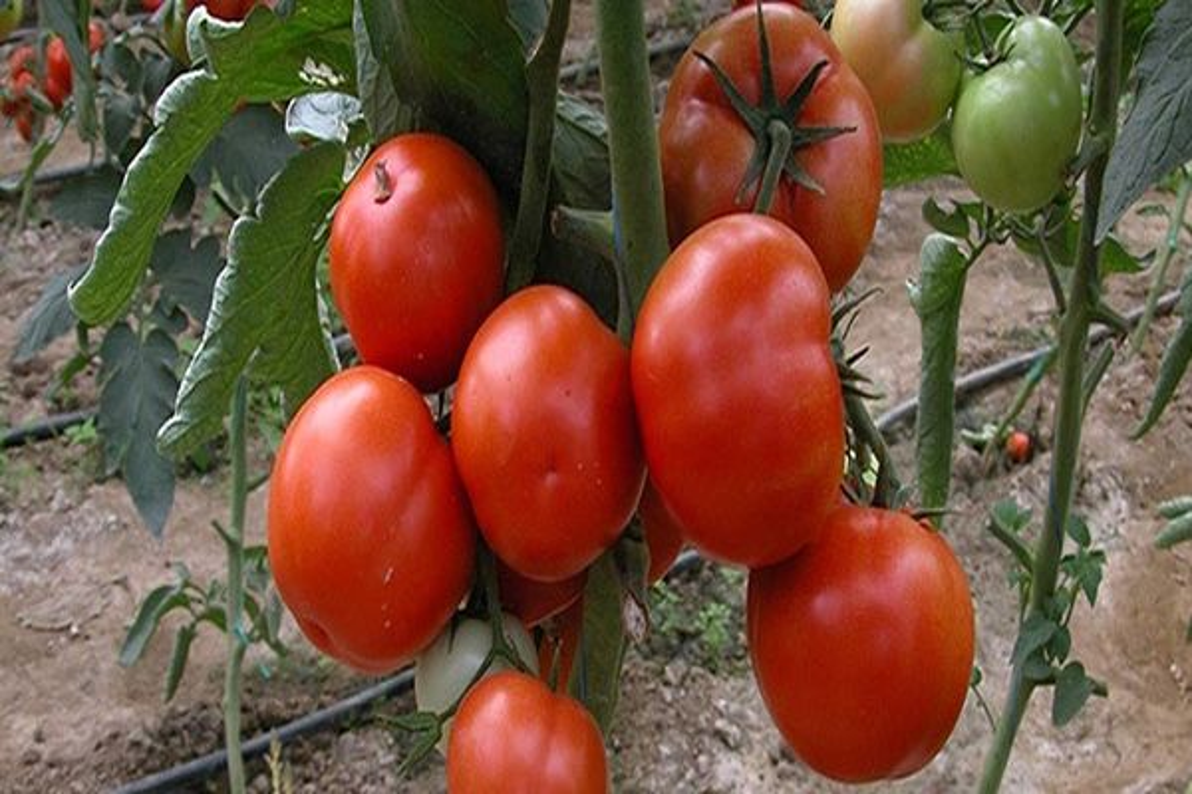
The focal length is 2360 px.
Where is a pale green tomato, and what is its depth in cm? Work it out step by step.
Position in the image: (463, 661)
Endpoints: (414, 699), (521, 624)
Apparent span = √((521 - 414)² + (699 - 624)²) = 131 px
True span ≈ 3.2 cm
Depth = focal length · true span / apparent span = 2360 · 3.2 / 131 = 57.6 cm
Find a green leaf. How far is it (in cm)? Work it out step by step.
Position in the image: (265, 302)
Endpoints: (185, 453), (328, 143)
Apparent span = √((328 - 185)² + (453 - 143)²) = 341 px
True span ≈ 9.0 cm
Depth = focal length · true span / apparent span = 2360 · 9.0 / 341 = 62.3 cm
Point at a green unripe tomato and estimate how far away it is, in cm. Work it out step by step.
Position in the image: (1020, 120)
Endpoints: (1000, 209), (1043, 18)
Apparent span = √((1043 - 1000)² + (209 - 18)²) = 196 px
True span ≈ 6.3 cm
Depth = focal length · true span / apparent span = 2360 · 6.3 / 196 = 75.9 cm
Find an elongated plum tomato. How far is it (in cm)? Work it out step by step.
Position in the image: (740, 390)
Endpoints: (732, 215), (751, 564)
Apparent span = √((751 - 732)² + (564 - 215)²) = 350 px
True span ≈ 7.9 cm
Depth = focal length · true span / apparent span = 2360 · 7.9 / 350 = 53.3 cm
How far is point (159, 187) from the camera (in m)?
0.600
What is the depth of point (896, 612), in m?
0.560
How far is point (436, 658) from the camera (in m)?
0.573
